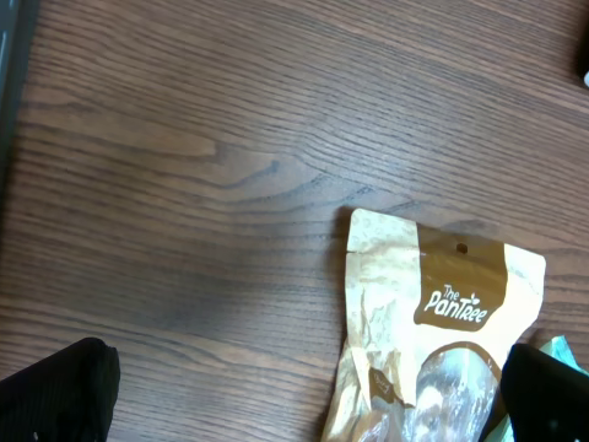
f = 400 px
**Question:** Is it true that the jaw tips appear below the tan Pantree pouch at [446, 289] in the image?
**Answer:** Yes.

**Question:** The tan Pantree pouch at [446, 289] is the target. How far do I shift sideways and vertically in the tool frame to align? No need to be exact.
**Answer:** It's 8 centimetres right and 7 centimetres down.

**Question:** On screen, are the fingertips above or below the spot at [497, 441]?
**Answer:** In the picture, the fingertips are above the spot at [497, 441].

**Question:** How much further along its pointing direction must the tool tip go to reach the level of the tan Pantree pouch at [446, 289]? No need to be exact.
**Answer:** 12 centimetres forward.

